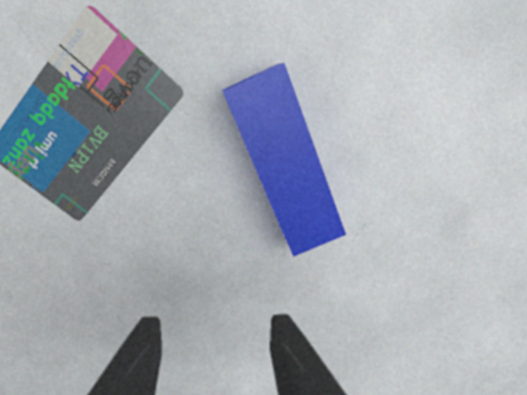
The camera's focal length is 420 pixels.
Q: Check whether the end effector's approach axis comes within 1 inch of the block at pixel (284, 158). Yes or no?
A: no
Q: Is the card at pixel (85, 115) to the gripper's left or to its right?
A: Pretty sure it's left.
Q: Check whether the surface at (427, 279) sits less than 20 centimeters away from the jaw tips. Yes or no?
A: yes
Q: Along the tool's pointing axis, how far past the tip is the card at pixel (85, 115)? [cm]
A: About 9.1 centimeters, forward only.
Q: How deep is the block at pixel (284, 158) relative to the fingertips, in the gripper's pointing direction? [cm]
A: 7.0 centimeters in the pointing direction.
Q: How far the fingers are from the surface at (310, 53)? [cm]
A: Something like 13.5 centimeters.
